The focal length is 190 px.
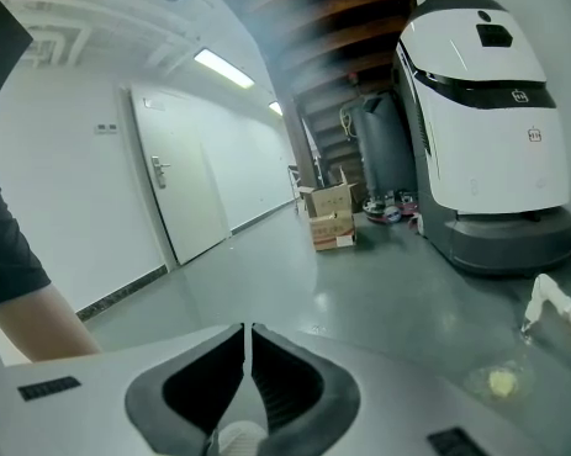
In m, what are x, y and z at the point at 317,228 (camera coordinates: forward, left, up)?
(1.221, -0.209, -0.004)

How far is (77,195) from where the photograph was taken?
833 millimetres

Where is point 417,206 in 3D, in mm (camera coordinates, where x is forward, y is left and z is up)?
(1386, -1061, 171)

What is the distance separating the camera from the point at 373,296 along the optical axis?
684mm

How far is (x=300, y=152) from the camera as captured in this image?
1711 millimetres

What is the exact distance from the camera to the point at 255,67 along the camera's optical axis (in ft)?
8.03

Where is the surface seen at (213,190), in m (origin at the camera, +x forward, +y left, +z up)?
(2.223, 0.901, 0.489)

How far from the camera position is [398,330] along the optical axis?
491mm

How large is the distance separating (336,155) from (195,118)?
6.341 ft

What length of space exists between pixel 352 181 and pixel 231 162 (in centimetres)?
179.6

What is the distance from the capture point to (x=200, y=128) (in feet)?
6.91

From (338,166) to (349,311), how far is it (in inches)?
93.35

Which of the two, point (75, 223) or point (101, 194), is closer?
point (75, 223)

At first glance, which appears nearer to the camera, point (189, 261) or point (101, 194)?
point (101, 194)

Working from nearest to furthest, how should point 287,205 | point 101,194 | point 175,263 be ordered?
point 101,194 → point 175,263 → point 287,205

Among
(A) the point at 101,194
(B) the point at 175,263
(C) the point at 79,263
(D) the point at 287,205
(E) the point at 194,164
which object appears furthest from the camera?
(D) the point at 287,205

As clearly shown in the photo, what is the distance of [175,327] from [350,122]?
6.705 feet

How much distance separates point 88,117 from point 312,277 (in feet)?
6.92

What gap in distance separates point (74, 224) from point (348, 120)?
2459 mm

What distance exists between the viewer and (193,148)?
1947 millimetres

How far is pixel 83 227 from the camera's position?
0.87 meters

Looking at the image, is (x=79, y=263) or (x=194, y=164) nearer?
(x=79, y=263)

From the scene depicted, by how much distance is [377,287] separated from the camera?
72.4 centimetres
